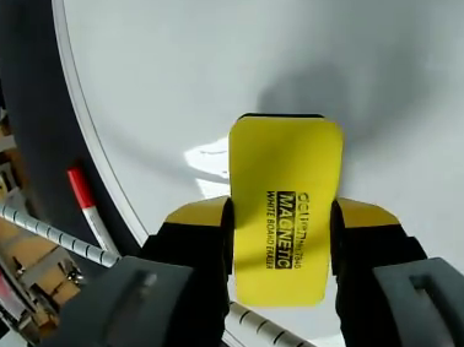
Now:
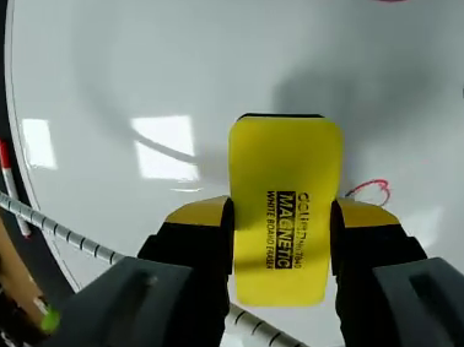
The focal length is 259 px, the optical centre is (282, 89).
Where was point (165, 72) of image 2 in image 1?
out of view
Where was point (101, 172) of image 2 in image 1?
hidden
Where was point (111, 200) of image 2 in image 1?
hidden
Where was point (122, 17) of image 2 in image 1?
out of view
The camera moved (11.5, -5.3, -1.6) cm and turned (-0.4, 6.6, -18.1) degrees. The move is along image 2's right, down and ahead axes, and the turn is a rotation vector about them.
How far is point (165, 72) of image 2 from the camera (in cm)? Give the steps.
In image 1: out of view, so can't triangulate
Estimated depth ≈ 16.8 cm
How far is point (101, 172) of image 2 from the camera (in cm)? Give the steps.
In image 1: hidden, so can't triangulate
Estimated depth ≈ 17.0 cm
